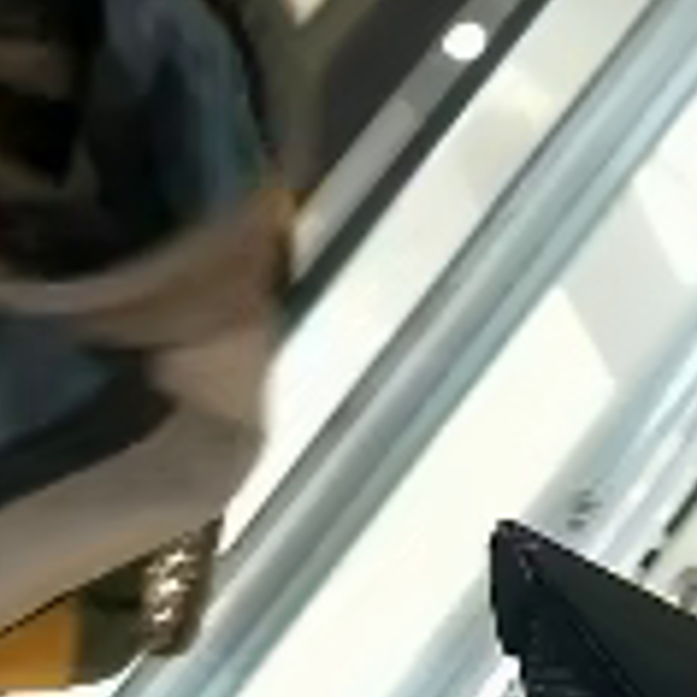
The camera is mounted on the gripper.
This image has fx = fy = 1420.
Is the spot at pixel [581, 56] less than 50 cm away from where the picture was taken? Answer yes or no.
yes
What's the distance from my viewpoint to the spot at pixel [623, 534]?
42.1 cm
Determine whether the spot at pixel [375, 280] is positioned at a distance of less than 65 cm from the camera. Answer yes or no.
yes
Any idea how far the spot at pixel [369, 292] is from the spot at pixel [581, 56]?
9.0 cm
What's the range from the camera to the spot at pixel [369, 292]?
36.8 cm
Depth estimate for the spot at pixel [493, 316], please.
38.9 cm
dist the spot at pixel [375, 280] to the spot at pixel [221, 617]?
9.6 cm
